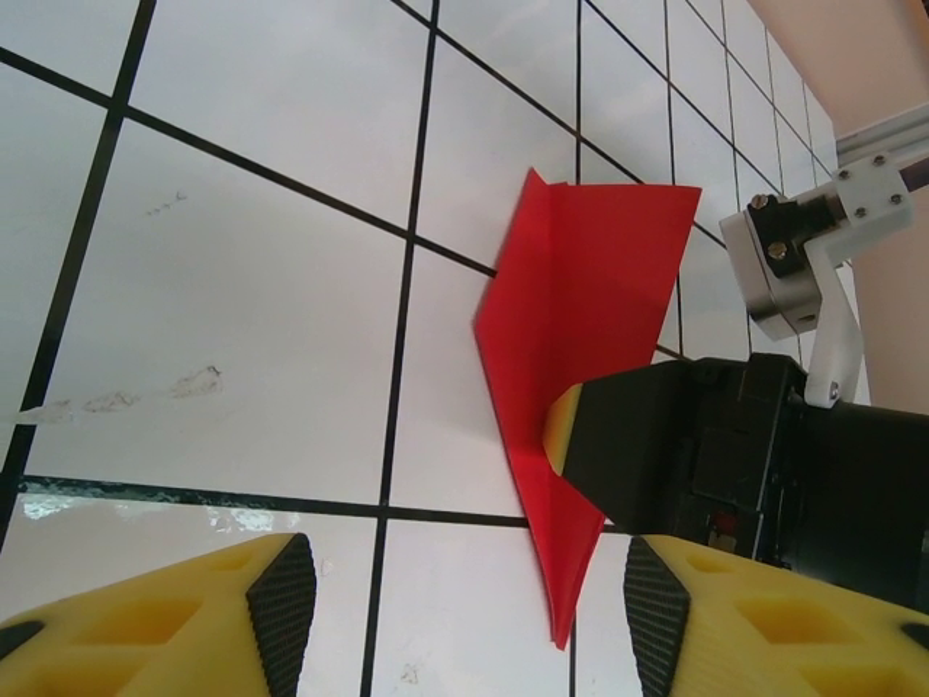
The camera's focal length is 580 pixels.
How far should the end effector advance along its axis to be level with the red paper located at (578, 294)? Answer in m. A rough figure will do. 0.17
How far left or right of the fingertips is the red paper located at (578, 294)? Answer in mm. right by 49
